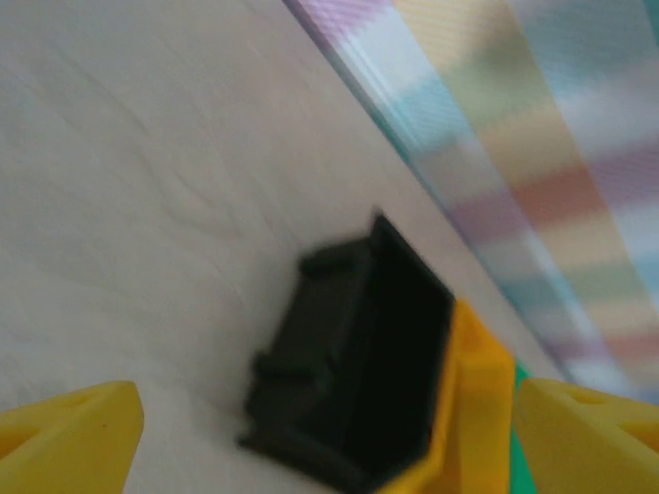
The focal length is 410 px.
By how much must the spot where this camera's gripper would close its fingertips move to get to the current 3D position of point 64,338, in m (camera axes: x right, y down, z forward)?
(-0.140, 0.013, 0.122)

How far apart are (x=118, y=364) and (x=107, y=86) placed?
17.6 centimetres

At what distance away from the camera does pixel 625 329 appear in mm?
630

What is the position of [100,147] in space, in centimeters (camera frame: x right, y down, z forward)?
(-13.9, -6.3, 25.0)

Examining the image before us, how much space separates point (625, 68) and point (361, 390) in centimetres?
38.4

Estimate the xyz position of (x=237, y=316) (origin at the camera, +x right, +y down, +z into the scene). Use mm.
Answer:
(-62, 49, 291)

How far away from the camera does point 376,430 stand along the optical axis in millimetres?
318

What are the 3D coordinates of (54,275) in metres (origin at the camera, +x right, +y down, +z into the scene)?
(-0.147, 0.015, 0.218)

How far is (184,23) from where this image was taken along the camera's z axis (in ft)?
1.033

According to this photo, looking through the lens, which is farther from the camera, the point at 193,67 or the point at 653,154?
the point at 653,154

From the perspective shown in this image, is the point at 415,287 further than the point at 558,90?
No

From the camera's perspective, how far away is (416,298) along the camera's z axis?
0.368m

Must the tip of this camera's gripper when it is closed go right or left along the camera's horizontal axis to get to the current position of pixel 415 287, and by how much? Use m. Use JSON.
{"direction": "right", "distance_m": 0.080}

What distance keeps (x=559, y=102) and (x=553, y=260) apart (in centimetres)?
24.8

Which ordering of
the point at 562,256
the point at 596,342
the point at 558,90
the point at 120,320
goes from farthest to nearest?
the point at 596,342, the point at 562,256, the point at 558,90, the point at 120,320

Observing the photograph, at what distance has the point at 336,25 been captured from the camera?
434mm

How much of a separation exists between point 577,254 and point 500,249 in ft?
0.320

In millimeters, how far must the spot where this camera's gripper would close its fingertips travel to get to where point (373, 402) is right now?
264

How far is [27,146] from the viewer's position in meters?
0.222

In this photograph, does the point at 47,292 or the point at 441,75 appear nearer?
the point at 47,292

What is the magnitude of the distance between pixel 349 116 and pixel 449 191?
190 millimetres

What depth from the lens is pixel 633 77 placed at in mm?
376

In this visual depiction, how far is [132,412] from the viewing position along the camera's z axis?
0.293 ft

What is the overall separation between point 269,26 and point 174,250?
0.807 ft

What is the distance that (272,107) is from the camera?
36.2 cm

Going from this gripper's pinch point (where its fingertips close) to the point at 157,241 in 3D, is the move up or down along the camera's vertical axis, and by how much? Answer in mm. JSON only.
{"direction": "up", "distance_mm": 40}

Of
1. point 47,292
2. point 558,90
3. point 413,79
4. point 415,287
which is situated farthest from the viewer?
point 413,79
